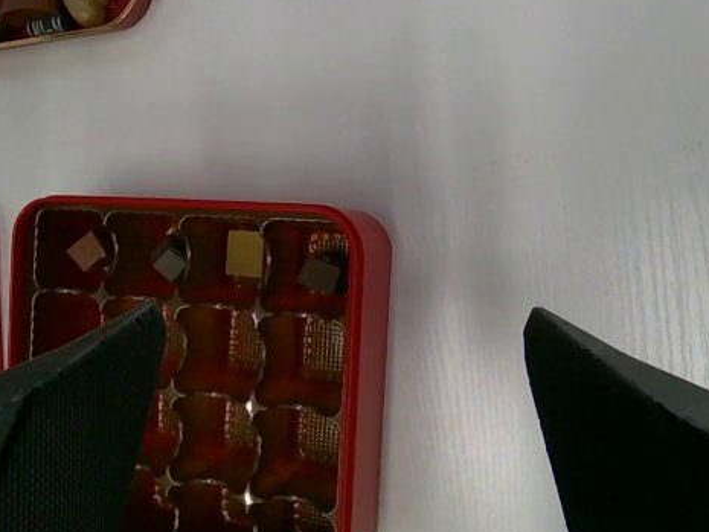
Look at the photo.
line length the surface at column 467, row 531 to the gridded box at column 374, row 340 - 0.11 m
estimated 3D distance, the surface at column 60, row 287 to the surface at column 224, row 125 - 0.12 m
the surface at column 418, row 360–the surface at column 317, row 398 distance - 0.05 m
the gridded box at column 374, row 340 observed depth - 0.28 m
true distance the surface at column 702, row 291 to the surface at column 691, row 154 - 0.06 m
